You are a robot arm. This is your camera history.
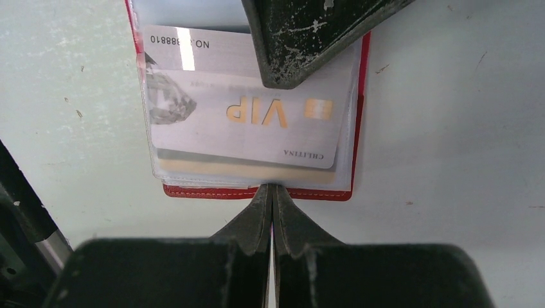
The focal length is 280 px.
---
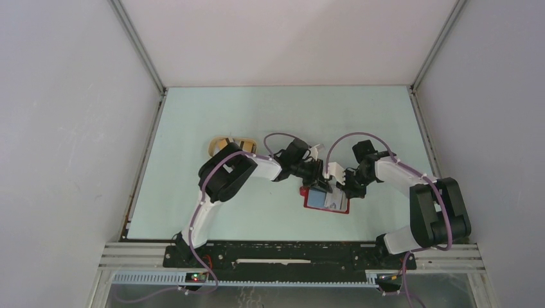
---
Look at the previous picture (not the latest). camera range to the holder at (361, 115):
132 millimeters
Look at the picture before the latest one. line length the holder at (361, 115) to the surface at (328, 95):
23 millimeters
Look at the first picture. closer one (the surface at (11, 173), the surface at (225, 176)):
The surface at (225, 176)
